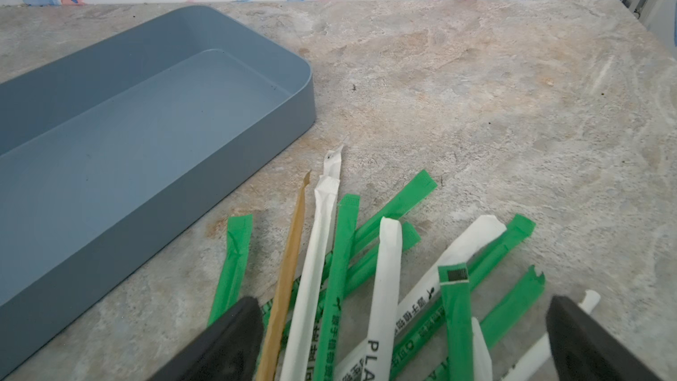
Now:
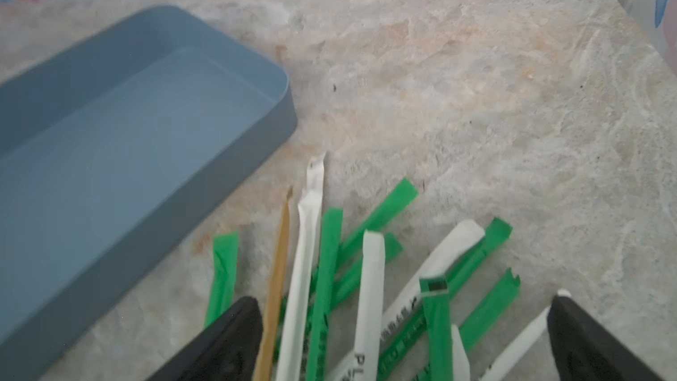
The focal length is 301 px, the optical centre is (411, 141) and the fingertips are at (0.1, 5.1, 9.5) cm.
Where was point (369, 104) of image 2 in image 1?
[387, 103]
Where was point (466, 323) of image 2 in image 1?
[486, 320]
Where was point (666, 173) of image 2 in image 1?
out of view
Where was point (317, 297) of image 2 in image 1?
[330, 281]
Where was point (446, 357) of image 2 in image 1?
[466, 351]
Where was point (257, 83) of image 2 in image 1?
[279, 79]
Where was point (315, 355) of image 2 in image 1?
[326, 340]
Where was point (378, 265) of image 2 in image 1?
[395, 251]
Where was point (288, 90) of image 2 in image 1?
[310, 81]
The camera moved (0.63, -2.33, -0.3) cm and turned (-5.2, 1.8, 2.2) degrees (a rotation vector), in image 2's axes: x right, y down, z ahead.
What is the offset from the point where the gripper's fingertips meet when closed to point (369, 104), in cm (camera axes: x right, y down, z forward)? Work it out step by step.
Same point in image 1: (387, 103)
Lens distortion: small
Without the rotation = (387, 103) rotated by (5.2, -1.8, -2.2) degrees = (375, 76)
Parallax in y = 76 - 104 = -28 px
Pixels from centre = 76 - 141 = -65 px
Depth = (focal length × move down - pixels from centre × move ahead) / parallax = (301 × (-2.33) - (-65) × (-0.3)) / (-28) = (-701.33 - 19.5) / (-28) = -720.83 / (-28) = 25.7 cm
Right of the camera ≈ -3.6 cm
Down from the camera ≈ -3.0 cm
From the fingertips = (right, down, depth) - fingertips = (-3.6, -3.0, 25.7) - (0.1, 5.1, 9.5) = (-3.7, -8.1, 16.2) cm
Between the fingers? no
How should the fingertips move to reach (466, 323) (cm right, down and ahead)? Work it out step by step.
Same point in image 1: (486, 320)
Lens distortion: small
Without the rotation = (486, 320) rotated by (5.2, -1.8, -2.2) degrees = (479, 281)
Parallax in y = 281 - 323 = -42 px
Pixels from centre = 281 - 141 = 140 px
Depth = (focal length × move down - pixels from centre × move ahead) / parallax = (301 × (-2.33) - 140 × (-0.3)) / (-42) = (-701.33 - (-42)) / (-42) = -659.33 / (-42) = 15.7 cm
Right of the camera ≈ 2.9 cm
Down from the camera ≈ 8.8 cm
From the fingertips = (right, down, depth) - fingertips = (2.9, 8.8, 15.7) - (0.1, 5.1, 9.5) = (2.8, 3.7, 6.2) cm
Between the fingers? no
